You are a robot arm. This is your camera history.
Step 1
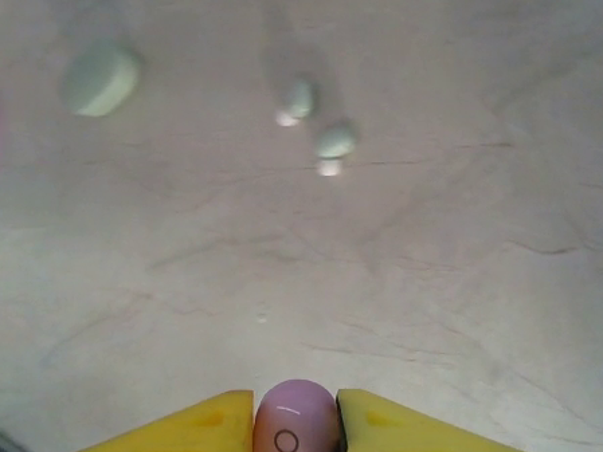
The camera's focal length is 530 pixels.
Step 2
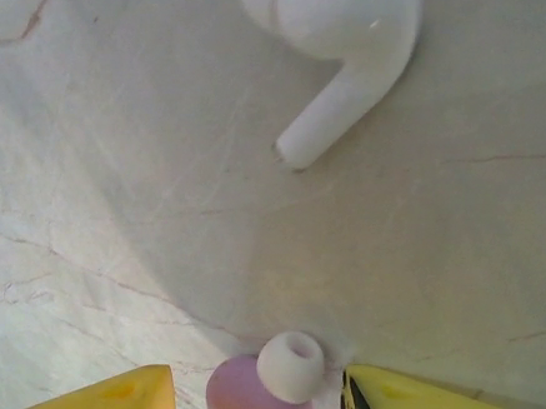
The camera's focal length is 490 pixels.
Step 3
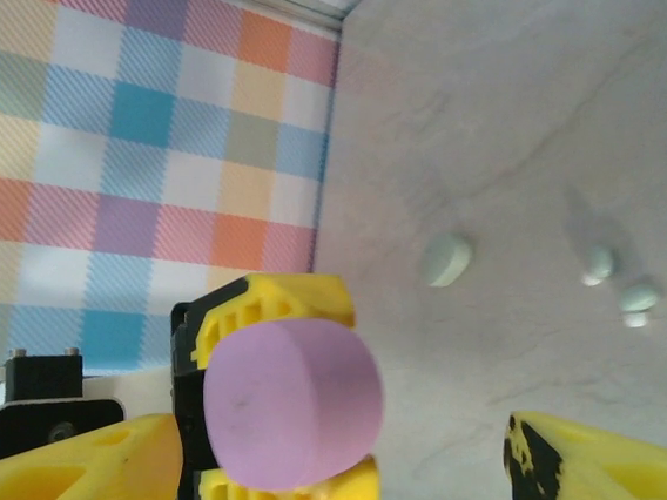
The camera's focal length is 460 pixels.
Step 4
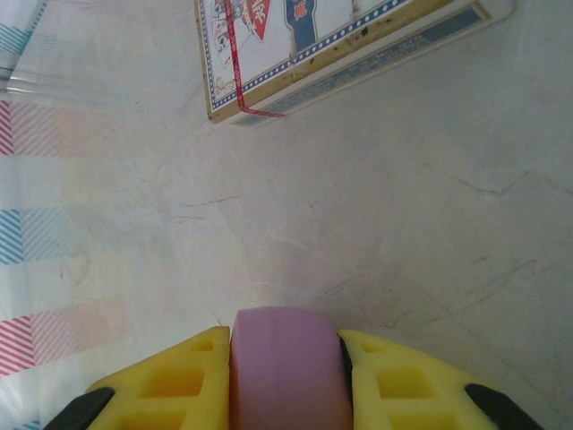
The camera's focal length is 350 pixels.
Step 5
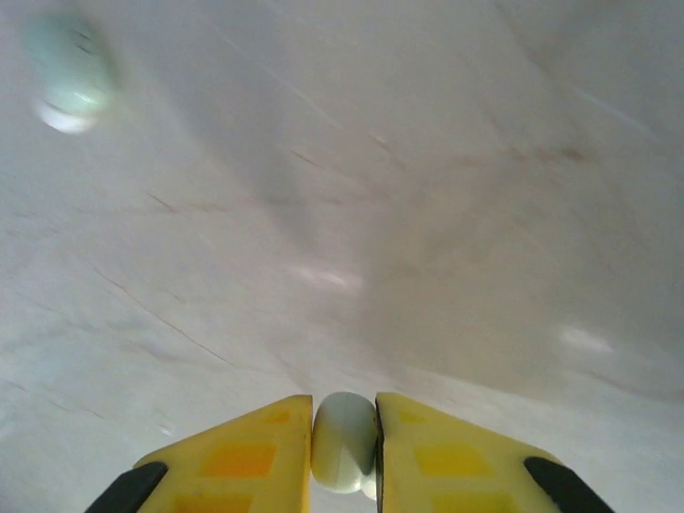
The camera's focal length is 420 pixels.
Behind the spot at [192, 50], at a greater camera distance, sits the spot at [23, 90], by 24 mm.
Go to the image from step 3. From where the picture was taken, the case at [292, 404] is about 102 mm away.
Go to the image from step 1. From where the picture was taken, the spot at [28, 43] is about 417 mm away.
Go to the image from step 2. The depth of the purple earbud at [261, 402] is 92 mm.
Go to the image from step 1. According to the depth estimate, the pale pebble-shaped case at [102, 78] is 341 mm from the camera.
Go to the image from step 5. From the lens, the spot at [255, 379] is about 128 mm away.
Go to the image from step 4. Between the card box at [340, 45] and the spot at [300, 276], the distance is 74 mm.
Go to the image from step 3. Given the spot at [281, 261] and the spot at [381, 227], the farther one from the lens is the spot at [281, 261].
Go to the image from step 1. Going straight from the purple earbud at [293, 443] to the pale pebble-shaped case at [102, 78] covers 316 mm.
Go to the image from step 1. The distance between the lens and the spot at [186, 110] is 338 mm.
